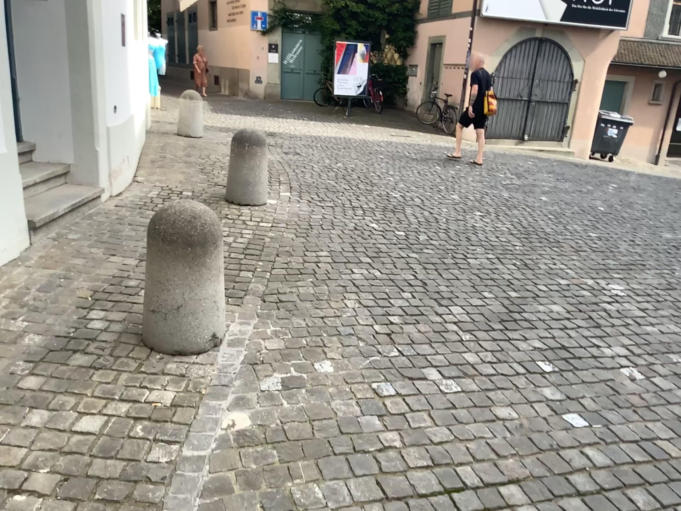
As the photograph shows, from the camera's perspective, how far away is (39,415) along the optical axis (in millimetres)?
2109

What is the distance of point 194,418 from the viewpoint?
87.0 inches

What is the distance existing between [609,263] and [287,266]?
2.88m

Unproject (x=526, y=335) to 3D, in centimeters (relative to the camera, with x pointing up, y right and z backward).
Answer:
(-46, 112, -329)

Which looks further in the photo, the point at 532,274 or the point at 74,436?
the point at 532,274

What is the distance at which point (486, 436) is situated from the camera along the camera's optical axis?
90.7 inches

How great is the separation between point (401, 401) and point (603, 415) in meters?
0.94

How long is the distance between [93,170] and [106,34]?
109 cm

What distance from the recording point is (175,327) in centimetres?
262

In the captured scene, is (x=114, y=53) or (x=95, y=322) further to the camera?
(x=114, y=53)

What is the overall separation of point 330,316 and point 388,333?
350 mm

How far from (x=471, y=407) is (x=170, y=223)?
1558 millimetres

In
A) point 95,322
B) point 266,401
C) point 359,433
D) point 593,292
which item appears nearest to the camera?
point 359,433

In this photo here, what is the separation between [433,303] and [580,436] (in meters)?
1.34

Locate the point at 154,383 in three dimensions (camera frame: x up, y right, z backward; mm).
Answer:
(-541, -768, -2402)

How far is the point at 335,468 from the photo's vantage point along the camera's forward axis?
6.60 feet

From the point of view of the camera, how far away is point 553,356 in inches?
121

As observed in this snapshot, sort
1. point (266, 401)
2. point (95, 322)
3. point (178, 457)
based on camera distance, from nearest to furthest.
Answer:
point (178, 457)
point (266, 401)
point (95, 322)

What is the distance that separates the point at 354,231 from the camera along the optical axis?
484 cm

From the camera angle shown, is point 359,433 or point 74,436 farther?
point 359,433

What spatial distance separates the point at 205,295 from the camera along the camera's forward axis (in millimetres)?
2629

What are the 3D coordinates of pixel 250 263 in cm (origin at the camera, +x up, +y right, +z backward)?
(-5, -59, -391)

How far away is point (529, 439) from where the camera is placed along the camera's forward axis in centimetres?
233
